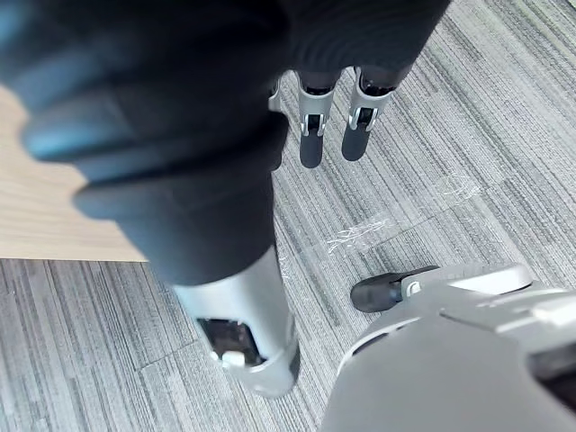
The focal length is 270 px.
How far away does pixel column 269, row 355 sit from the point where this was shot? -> approximately 73 mm
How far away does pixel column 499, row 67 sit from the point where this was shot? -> approximately 548 mm
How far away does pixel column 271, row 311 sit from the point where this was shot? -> approximately 67 mm
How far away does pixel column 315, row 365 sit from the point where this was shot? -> approximately 579 mm
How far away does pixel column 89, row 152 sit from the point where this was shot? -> approximately 48 mm
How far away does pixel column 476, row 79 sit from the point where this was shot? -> approximately 558 mm
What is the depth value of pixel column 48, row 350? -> approximately 791 mm
